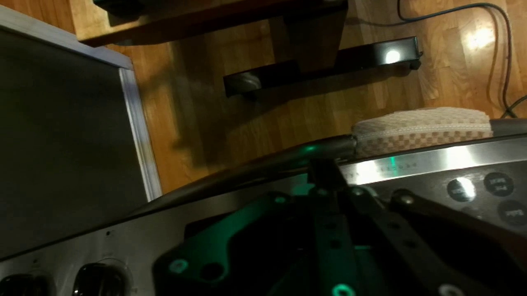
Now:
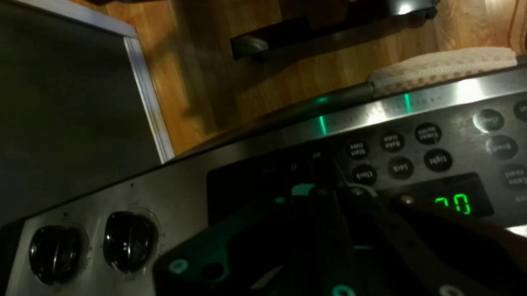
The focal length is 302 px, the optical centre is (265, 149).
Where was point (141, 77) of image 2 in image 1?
[133, 108]
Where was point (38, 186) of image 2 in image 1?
[14, 217]
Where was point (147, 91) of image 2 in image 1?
[138, 121]
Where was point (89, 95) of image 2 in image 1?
[78, 124]
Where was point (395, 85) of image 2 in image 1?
[376, 140]
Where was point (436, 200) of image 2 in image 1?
hidden
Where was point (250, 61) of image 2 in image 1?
[242, 98]
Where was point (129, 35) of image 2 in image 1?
[125, 67]
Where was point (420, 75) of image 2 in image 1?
[400, 133]
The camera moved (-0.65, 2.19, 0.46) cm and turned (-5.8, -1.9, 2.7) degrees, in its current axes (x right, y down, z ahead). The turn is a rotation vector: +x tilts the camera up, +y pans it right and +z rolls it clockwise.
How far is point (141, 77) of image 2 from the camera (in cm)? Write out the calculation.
Same point in image 1: (133, 108)
Lens distortion: small
With the camera's turn undone = (133, 108) rotated by (5.8, 1.9, -2.7) degrees = (140, 83)
Parallax in y = 83 - 77 = 6 px, too small to triangulate
Depth: about 112.1 cm
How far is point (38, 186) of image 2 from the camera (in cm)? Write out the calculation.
Same point in image 1: (14, 217)
Lens distortion: small
With the camera's turn undone = (14, 217) rotated by (5.8, 1.9, -2.7) degrees = (38, 195)
Parallax in y = 195 - 186 = 9 px, too small to triangulate
Depth: about 66.8 cm
